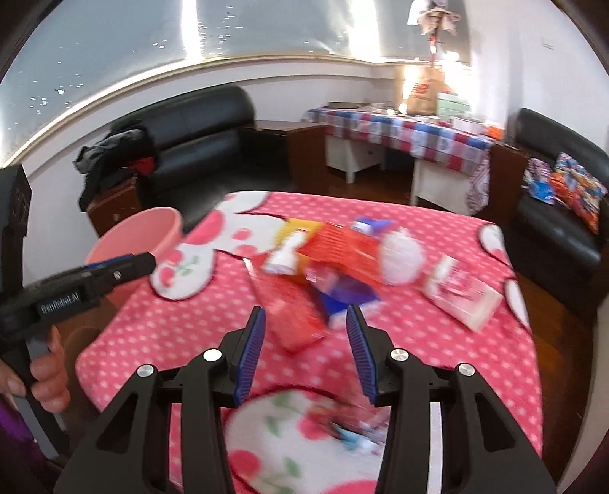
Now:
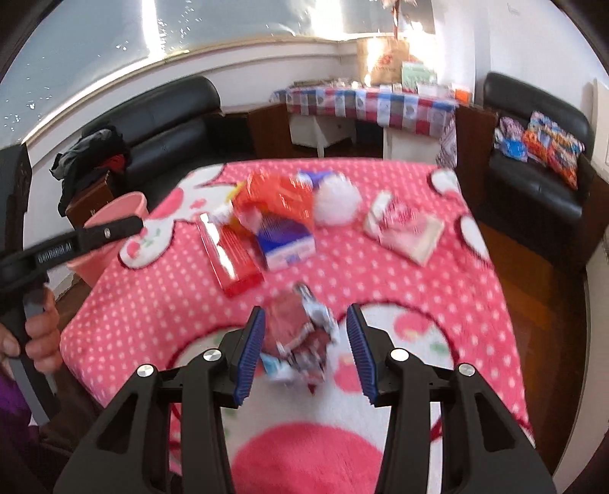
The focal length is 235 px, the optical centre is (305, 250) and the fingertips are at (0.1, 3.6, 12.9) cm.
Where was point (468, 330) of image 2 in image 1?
[505, 394]
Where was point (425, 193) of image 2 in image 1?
[475, 251]
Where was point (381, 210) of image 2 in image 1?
[443, 274]
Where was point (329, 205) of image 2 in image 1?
[392, 263]
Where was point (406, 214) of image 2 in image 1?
[466, 281]
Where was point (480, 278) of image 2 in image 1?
[520, 344]
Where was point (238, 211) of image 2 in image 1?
[306, 266]
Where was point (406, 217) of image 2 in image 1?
[466, 283]
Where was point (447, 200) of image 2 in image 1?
[494, 260]
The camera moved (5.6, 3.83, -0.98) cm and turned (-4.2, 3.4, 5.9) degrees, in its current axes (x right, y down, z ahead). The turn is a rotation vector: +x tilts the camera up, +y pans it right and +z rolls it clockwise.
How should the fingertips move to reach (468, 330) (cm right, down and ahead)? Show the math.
Match in image 1: (505, 394)
Lens distortion: too large to triangulate
Depth by eye ≈ 15.7 cm
Right of the camera ≈ 14.0 cm
Down from the camera ≈ 6.9 cm
Offset = (right, down, depth) - fingertips = (14.0, 6.9, 15.7) - (0.1, 3.6, 12.9) = (13.9, 3.3, 2.8) cm
Between the fingers? no
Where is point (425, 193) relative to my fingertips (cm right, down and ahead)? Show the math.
Match in image 1: (475, 251)
Lens distortion: too large to triangulate
Depth by eye ≈ 30.0 cm
Right of the camera ≈ 17.2 cm
Down from the camera ≈ -8.2 cm
Offset = (right, down, depth) - fingertips = (17.2, -8.2, 30.0) - (0.1, 3.6, 12.9) = (17.1, -11.8, 17.1) cm
Between the fingers? no
